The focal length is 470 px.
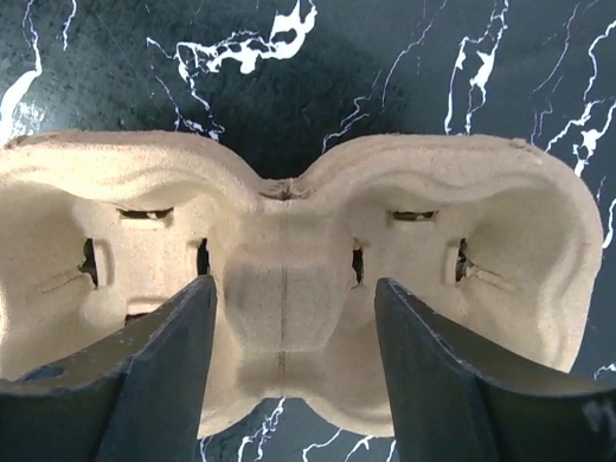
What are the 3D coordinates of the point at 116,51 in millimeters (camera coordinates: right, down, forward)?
(-84, -79, 200)

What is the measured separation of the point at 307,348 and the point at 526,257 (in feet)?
0.284

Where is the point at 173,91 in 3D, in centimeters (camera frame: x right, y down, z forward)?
(-6.0, -6.2, 20.6)

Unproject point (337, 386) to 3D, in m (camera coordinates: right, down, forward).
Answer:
(0.010, 0.056, 0.168)

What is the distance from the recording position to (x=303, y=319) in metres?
0.154

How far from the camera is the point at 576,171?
0.764 ft

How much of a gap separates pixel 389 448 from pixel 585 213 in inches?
6.77

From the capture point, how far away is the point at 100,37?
0.198m

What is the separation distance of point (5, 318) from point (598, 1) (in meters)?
0.278

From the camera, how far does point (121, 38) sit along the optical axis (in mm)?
199

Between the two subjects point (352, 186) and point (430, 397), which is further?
point (352, 186)

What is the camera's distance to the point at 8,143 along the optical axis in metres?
0.139

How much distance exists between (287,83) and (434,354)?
156 mm

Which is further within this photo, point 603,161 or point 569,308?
point 603,161

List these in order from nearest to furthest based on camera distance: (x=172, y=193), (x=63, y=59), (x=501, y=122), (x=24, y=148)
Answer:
(x=24, y=148)
(x=172, y=193)
(x=63, y=59)
(x=501, y=122)

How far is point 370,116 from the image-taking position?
21.7 centimetres

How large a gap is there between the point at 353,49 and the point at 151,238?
4.80 inches

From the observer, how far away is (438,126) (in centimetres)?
22.1

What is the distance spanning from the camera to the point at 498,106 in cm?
22.1

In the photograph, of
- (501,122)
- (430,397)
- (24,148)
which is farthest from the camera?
(501,122)

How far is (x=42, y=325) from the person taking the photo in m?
0.164

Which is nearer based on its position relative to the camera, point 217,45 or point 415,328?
point 415,328

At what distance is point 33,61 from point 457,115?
7.60 inches
